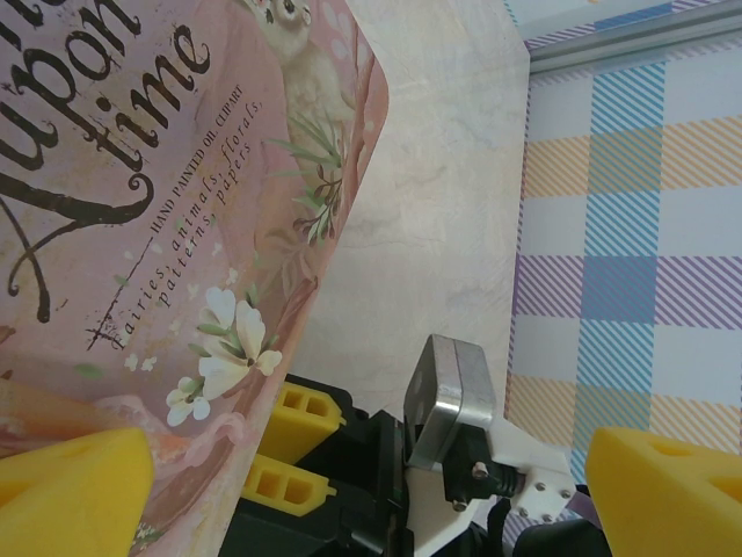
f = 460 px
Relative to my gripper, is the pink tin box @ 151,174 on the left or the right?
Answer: left
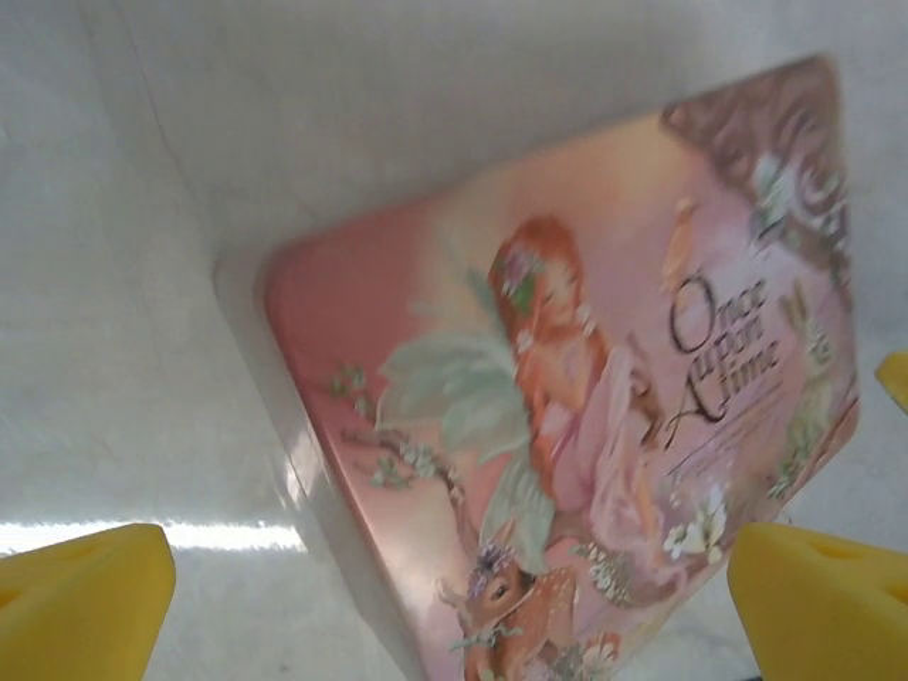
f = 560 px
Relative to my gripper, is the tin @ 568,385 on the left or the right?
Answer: right
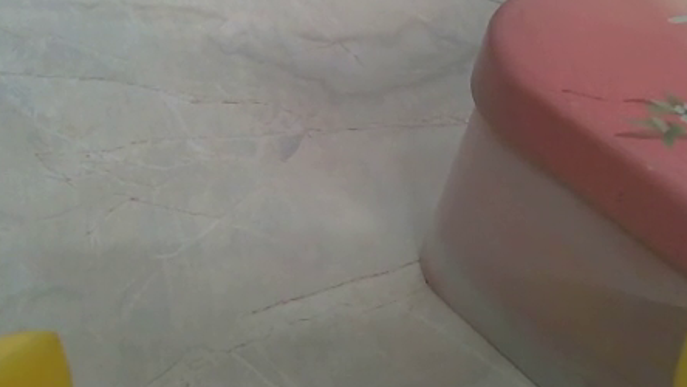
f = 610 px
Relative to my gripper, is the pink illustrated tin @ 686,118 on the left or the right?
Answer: right
